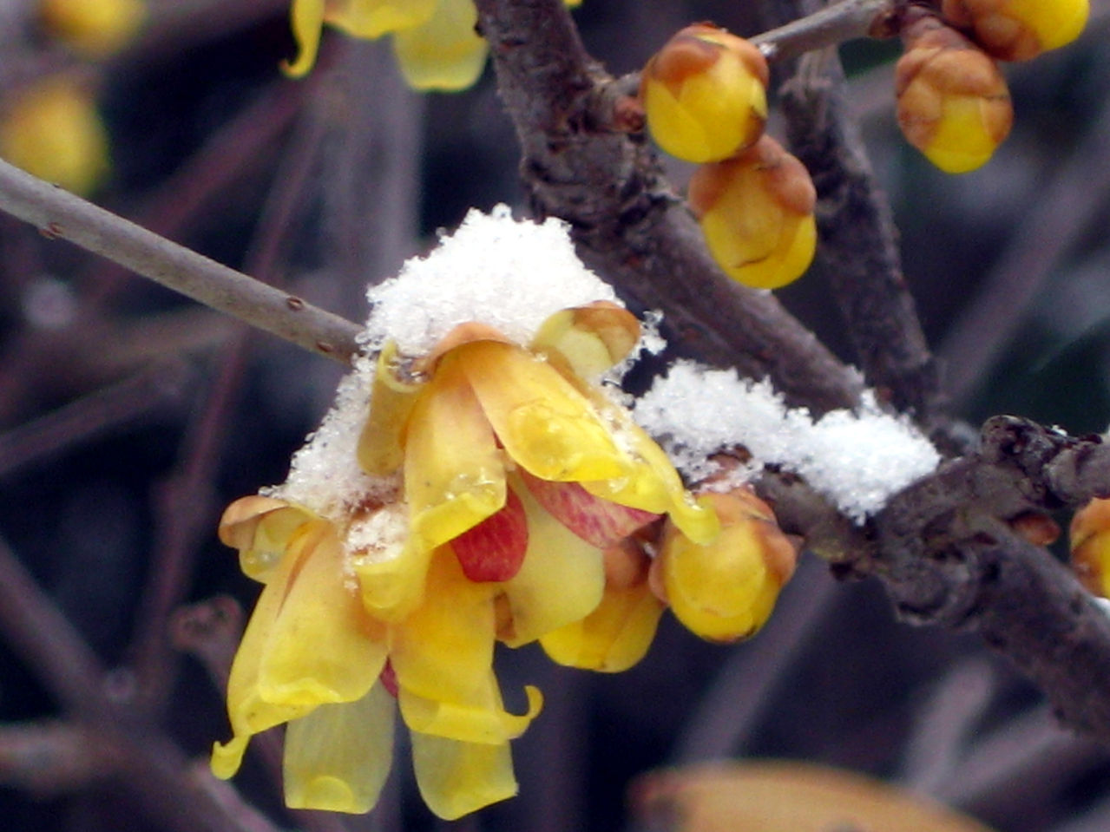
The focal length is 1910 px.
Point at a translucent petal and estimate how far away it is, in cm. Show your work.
Location: (449, 460)
Edges: (449, 540), (452, 353)
Size in the image = sqrt((452 - 449)^2 + (540 - 353)^2) = 187 px
True size: about 1.2 cm
Distance from the camera = focal length * true size / size in the image = 1910 * 1.2 / 187 = 12.3 cm
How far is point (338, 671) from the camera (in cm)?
12.5
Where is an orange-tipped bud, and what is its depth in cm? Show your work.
Location: (950, 96)
Edges: (920, 16), (977, 167)
Size in the image = sqrt((977 - 920)^2 + (167 - 16)^2) = 161 px
True size: about 1.2 cm
Distance from the camera = focal length * true size / size in the image = 1910 * 1.2 / 161 = 14.2 cm
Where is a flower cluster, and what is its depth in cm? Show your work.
Location: (474, 558)
Edges: (212, 757), (652, 442)
Size in the image = sqrt((652 - 212)^2 + (757 - 442)^2) = 541 px
True size: about 3.7 cm
Distance from the camera = focal length * true size / size in the image = 1910 * 3.7 / 541 = 13.1 cm
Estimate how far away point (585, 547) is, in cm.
13.2
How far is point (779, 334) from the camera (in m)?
0.161
